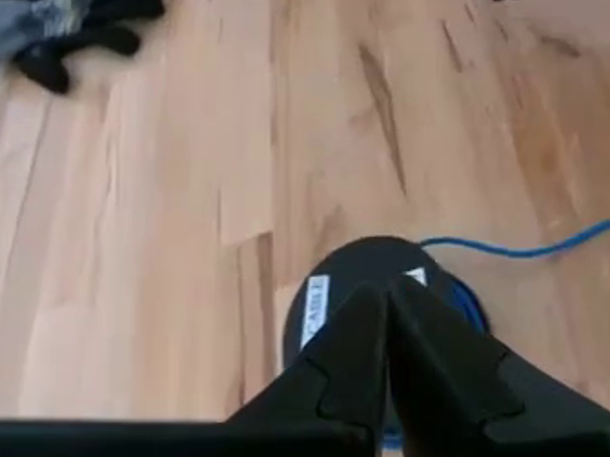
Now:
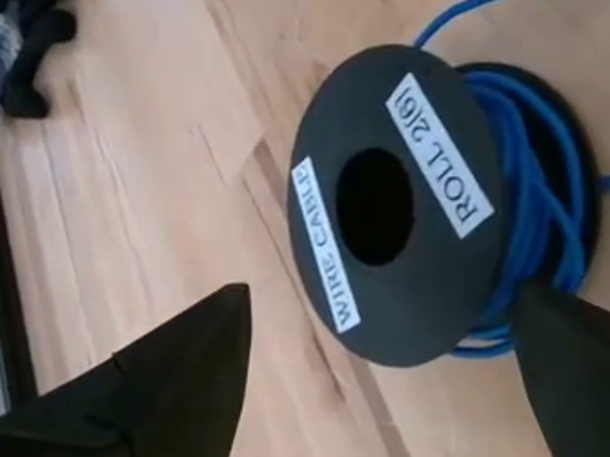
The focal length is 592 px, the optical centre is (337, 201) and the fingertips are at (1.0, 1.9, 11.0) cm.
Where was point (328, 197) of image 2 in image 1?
[332, 308]
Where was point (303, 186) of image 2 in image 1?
[315, 290]
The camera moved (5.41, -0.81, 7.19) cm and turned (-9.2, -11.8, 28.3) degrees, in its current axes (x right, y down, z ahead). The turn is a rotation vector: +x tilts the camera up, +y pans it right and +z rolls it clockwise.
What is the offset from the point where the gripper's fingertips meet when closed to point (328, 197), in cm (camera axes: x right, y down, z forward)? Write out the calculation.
Match in image 1: (332, 308)
Lens distortion: small
Corrected for the turn = (332, 308) rotated by (9.2, 11.8, -28.3) degrees = (479, 176)
Parallax in x = 479 - 328 = 151 px
Pixels from centre = 479 - 337 = 142 px
Depth = (focal length * move right - pixels from centre * move ahead) / parallax = (592 * 5.41 - 142 * 7.19) / 151 = (3202.72 - 1020.98) / 151 = 2181.74 / 151 = 14.4 cm
Right of the camera = (x - centre x) * depth / focal length = (328 - 337) * 14.4 / 592 = -0.2 cm
Down from the camera = (y - centre y) * depth / focal length = (197 - 201) * 14.4 / 592 = -0.1 cm
Offset = (right, down, depth) - fingertips = (-0.2, -0.1, 14.4) - (1.0, 1.9, 11.0) = (-1.2, -2.0, 3.4) cm
Is that point where the fingertips would close? no
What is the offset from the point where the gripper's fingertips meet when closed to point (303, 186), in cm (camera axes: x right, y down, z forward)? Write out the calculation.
Match in image 1: (315, 290)
Lens distortion: small
Corrected for the turn = (315, 290) rotated by (9.2, 11.8, -28.3) degrees = (455, 168)
Parallax in x = 455 - 303 = 152 px
Pixels from centre = 455 - 337 = 118 px
Depth = (focal length * move right - pixels from centre * move ahead) / parallax = (592 * 5.41 - 118 * 7.19) / 152 = (3202.72 - 848.42) / 152 = 2354.3 / 152 = 15.5 cm
Right of the camera = (x - centre x) * depth / focal length = (303 - 337) * 15.5 / 592 = -0.9 cm
Down from the camera = (y - centre y) * depth / focal length = (186 - 201) * 15.5 / 592 = -0.4 cm
Offset = (right, down, depth) - fingertips = (-0.9, -0.4, 15.5) - (1.0, 1.9, 11.0) = (-1.9, -2.3, 4.5) cm
Is that point where the fingertips would close? no
